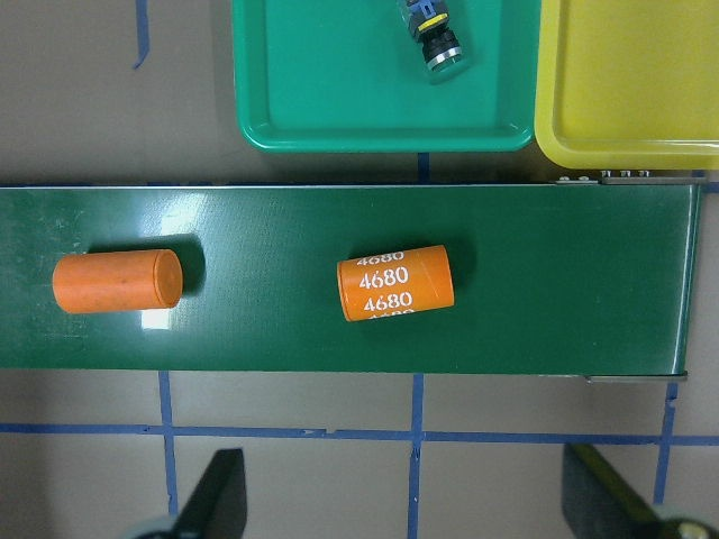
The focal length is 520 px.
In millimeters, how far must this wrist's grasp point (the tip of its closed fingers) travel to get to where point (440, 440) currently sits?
370

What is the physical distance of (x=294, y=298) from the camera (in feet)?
1.37

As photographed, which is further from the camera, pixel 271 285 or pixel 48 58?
pixel 48 58

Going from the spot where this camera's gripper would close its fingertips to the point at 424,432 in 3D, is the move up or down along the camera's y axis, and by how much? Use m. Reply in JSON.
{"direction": "down", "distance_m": 0.101}

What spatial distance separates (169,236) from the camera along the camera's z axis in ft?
1.36

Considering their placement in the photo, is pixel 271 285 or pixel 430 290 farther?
pixel 271 285

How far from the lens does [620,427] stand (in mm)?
497

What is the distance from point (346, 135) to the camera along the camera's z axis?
447mm

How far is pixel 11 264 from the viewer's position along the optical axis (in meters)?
0.42

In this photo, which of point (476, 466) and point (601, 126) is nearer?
point (601, 126)

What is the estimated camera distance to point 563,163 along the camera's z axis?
42.6 cm

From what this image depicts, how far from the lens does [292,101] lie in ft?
1.49

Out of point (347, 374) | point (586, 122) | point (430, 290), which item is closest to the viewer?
point (430, 290)

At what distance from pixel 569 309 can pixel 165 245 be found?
32.2cm

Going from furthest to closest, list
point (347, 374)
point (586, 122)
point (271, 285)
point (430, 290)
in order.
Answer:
point (347, 374) → point (586, 122) → point (271, 285) → point (430, 290)

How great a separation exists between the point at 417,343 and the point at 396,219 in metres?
0.10

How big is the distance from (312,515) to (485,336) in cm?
27.1

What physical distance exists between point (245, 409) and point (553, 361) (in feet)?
0.95

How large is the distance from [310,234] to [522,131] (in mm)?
195

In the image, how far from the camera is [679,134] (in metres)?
0.45

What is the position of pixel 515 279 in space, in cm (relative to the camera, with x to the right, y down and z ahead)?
(11.9, 0.7, 40.7)

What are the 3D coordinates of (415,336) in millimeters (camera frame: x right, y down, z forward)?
(43, 54, 419)

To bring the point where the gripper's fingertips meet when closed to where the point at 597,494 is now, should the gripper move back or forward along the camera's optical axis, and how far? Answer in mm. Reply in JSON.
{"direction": "back", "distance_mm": 36}

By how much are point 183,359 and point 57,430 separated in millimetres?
205

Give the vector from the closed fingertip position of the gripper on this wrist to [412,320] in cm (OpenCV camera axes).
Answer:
(2.9, -1.7, 25.7)

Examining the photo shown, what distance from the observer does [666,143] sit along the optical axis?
0.45 metres

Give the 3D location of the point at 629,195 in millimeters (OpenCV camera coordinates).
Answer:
(200, -55, 391)
